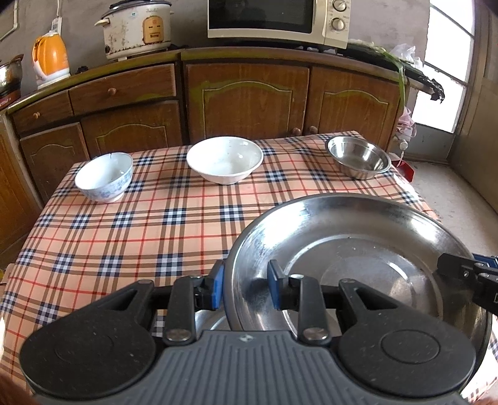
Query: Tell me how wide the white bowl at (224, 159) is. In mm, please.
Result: about 153 millimeters
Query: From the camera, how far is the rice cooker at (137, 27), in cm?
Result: about 54.7 centimeters
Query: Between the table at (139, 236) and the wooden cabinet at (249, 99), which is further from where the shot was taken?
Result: the wooden cabinet
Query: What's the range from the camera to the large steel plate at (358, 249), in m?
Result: about 0.192 meters
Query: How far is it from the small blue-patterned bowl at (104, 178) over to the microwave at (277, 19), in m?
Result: about 0.677 meters
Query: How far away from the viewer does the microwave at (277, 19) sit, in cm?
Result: about 53.7 centimeters
